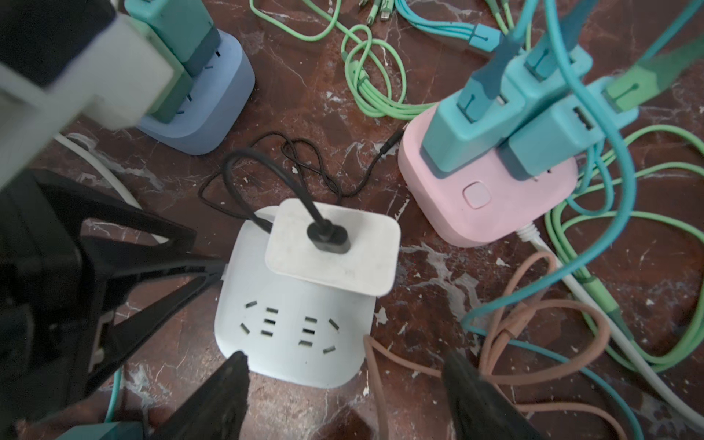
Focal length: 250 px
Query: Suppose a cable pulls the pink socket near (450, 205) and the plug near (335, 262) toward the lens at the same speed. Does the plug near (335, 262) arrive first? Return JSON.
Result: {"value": "yes"}
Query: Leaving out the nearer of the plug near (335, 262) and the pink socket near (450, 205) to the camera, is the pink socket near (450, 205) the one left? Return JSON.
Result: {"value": "yes"}
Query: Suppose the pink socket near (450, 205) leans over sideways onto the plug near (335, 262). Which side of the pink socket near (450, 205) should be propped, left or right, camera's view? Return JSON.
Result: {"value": "left"}
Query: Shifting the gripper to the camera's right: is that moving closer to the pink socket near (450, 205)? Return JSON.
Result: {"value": "yes"}
